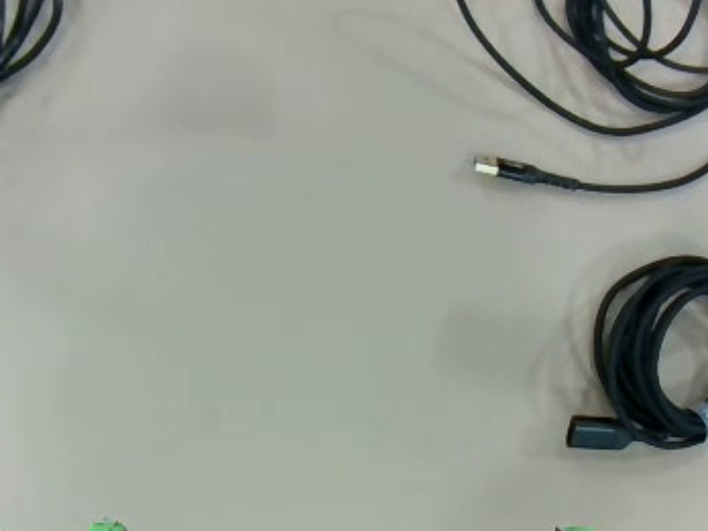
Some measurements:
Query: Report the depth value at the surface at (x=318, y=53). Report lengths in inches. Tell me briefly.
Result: Looks like 15.8 inches.
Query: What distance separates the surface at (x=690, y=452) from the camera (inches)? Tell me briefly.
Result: About 14.9 inches from the camera.
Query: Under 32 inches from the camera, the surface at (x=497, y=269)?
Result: yes
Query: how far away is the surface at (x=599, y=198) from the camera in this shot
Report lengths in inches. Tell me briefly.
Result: Its depth is about 15.5 inches.
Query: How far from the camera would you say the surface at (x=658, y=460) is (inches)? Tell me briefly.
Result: Close to 14.8 inches.
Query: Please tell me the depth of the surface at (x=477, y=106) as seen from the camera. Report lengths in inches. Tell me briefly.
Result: Around 15.7 inches.
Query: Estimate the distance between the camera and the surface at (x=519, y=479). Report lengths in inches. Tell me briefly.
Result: It's 14.7 inches away.
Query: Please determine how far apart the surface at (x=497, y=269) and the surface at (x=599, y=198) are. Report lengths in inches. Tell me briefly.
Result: Somewhere around 2.8 inches.
